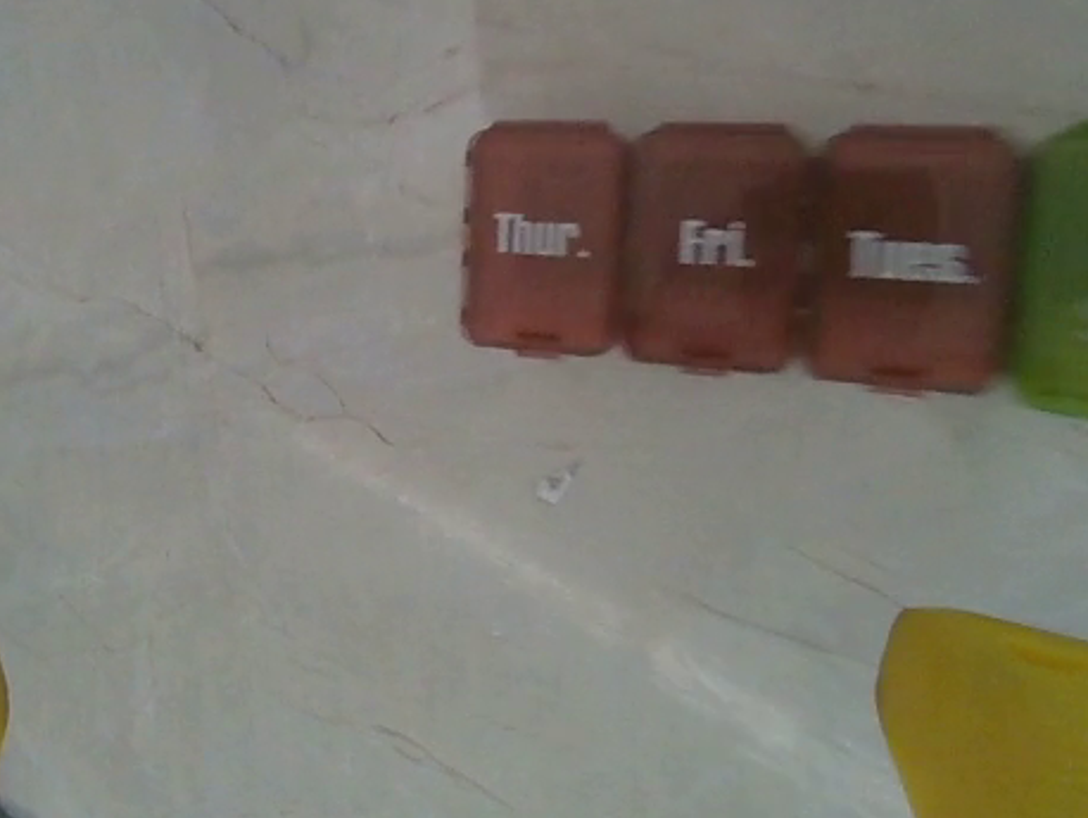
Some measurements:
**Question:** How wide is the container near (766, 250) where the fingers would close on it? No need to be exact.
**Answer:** about 3 cm

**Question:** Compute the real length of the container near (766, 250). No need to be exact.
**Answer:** about 4 cm

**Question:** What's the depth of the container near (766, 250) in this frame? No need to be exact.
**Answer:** about 15 cm

